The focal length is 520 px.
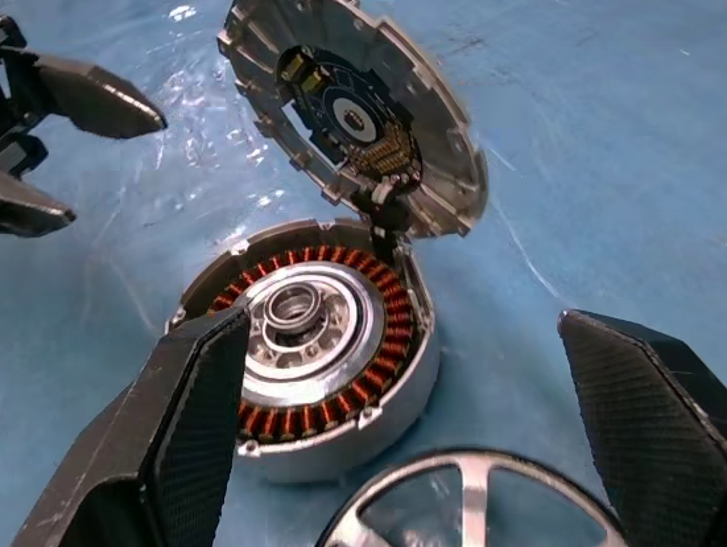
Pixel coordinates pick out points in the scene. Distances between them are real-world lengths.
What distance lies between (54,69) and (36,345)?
141 millimetres

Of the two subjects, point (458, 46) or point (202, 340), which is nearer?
point (202, 340)

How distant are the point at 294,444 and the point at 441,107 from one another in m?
0.099

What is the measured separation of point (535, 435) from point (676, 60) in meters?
0.235

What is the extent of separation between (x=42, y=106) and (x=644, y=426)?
0.231 meters

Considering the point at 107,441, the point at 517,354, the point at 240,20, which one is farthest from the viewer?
the point at 517,354

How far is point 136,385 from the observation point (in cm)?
7.0

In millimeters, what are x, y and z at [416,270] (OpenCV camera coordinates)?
(18, -1, 177)

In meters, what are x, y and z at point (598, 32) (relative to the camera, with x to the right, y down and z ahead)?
(0.142, -0.146, 0.318)

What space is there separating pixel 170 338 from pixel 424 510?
0.114 meters

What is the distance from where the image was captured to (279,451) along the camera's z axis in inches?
5.80

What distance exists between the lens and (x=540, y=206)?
0.763 ft

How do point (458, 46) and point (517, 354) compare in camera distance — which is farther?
point (458, 46)

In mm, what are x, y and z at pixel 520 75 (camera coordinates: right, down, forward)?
(91, -114, 303)

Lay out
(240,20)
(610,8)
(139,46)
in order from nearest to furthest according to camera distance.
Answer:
1. (240,20)
2. (610,8)
3. (139,46)

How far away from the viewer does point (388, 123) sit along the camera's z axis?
14.3 centimetres

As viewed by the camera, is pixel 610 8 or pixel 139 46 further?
pixel 139 46

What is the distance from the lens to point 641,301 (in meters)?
0.192

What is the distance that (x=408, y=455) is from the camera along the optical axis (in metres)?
0.173

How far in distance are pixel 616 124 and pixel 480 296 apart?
4.89 inches

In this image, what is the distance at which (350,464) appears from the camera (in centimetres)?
16.1

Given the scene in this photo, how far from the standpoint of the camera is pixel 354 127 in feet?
0.512

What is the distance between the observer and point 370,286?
18.0 cm
